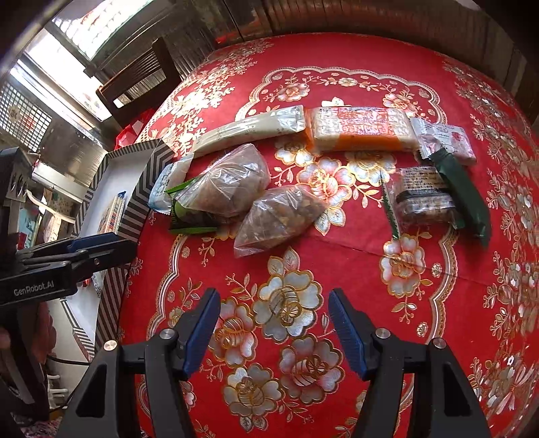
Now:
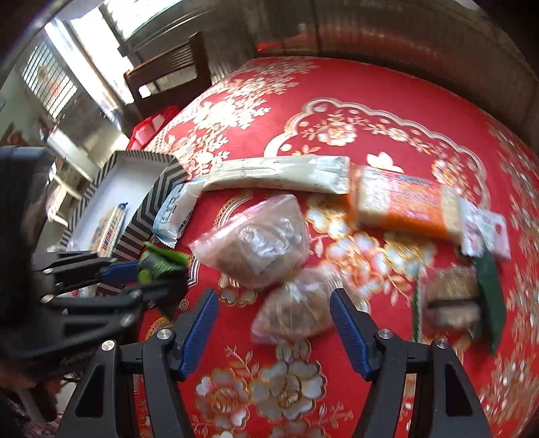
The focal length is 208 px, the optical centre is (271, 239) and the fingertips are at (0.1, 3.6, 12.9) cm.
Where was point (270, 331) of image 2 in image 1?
[249, 244]
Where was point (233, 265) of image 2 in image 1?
[210, 200]
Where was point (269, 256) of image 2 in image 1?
[234, 183]
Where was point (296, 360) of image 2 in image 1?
[288, 272]
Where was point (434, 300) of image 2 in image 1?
[401, 194]
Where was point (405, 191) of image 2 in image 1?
[354, 117]
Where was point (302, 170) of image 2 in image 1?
[266, 122]
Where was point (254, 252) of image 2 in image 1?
[222, 183]
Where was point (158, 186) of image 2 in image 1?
[150, 165]
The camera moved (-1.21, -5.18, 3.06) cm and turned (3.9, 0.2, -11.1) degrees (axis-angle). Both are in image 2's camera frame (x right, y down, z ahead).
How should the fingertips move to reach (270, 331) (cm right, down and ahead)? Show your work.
Match in image 1: (249, 244)
Lens distortion: too large to triangulate
Depth ≈ 13.1 cm
Right of the camera ≈ -0.1 cm
Down from the camera ≈ 6.2 cm
From the fingertips = (right, down, depth) - fingertips = (-0.1, 6.2, 13.1) - (0.1, 3.6, 12.9) = (-0.2, 2.6, 0.2) cm
Between the fingers? no
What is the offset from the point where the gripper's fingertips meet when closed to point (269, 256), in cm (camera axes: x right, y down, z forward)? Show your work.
Match in image 1: (234, 183)
Lens distortion: small
Corrected for the turn = (234, 183) rotated by (-3.9, -0.2, 11.1) degrees = (244, 192)
Parallax in y = 192 - 256 = -64 px
Pixels from centre = 192 - 239 = -47 px
Depth = (focal length * move down - pixels from centre * move ahead) / parallax = (208 * (-5.18) - (-47) * 3.06) / (-64) = (-1077.44 - (-143.82)) / (-64) = -933.62 / (-64) = 14.6 cm
Right of the camera = (x - centre x) * depth / focal length = (269 - 271) * 14.6 / 208 = -0.1 cm
Down from the camera = (y - centre y) * depth / focal length = (256 - 239) * 14.6 / 208 = 1.2 cm
From the fingertips = (right, down, depth) - fingertips = (-0.1, 1.2, 14.6) - (0.1, 3.6, 12.9) = (-0.2, -2.4, 1.7) cm
Between the fingers? no
